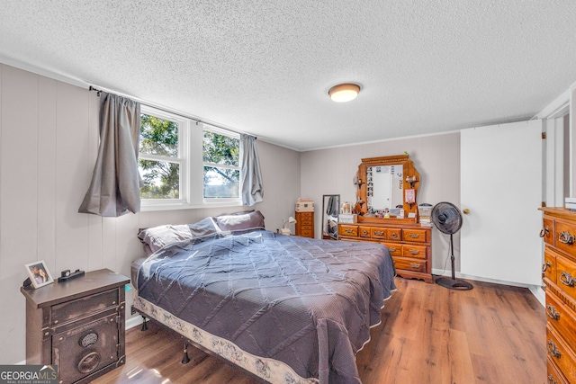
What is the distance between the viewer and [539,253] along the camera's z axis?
297cm

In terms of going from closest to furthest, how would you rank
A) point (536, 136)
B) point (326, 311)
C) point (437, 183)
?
point (326, 311), point (536, 136), point (437, 183)

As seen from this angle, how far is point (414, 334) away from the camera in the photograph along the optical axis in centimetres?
222

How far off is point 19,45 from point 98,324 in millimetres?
2025

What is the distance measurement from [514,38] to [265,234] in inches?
118

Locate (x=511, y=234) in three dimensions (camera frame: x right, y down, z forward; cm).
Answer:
(300, 57, 313)

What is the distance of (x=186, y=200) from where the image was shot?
305 centimetres

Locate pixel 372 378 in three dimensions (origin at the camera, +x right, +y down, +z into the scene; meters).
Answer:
(0.61, 1.34, 1.68)

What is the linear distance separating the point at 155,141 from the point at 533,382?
3.99 metres

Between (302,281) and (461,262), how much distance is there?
3.08m

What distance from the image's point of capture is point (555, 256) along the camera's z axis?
1.34 m

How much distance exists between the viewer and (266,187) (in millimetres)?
4352

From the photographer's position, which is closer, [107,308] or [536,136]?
[107,308]

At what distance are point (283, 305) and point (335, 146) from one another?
3988 millimetres

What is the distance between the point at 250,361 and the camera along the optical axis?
1.47m

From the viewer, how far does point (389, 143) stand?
430 centimetres

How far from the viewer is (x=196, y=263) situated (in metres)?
2.12

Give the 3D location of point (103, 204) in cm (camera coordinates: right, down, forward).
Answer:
(-169, 12, 213)

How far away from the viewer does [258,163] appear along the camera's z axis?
159 inches

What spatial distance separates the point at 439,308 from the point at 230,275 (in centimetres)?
247

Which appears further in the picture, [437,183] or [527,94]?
[437,183]

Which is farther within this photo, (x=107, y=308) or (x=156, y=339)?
(x=156, y=339)

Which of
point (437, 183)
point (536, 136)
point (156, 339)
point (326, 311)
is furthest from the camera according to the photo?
point (437, 183)
